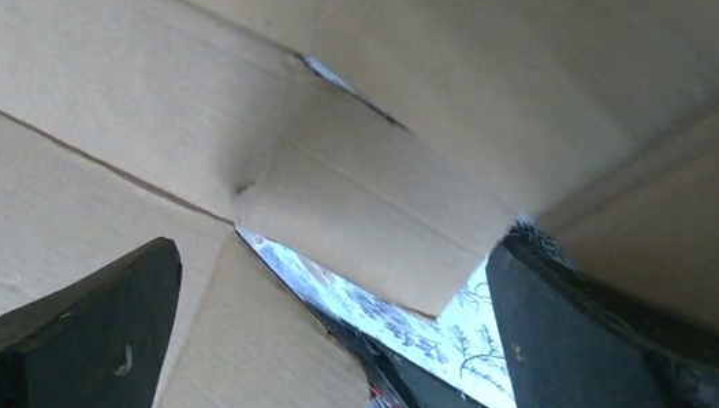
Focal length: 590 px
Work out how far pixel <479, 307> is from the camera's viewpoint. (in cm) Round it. 20 cm
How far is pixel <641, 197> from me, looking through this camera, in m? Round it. 0.10 m
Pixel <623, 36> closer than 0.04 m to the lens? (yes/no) no
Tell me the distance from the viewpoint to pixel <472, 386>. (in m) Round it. 0.27 m
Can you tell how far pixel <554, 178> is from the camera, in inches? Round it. 5 in
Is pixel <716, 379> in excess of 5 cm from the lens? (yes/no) yes
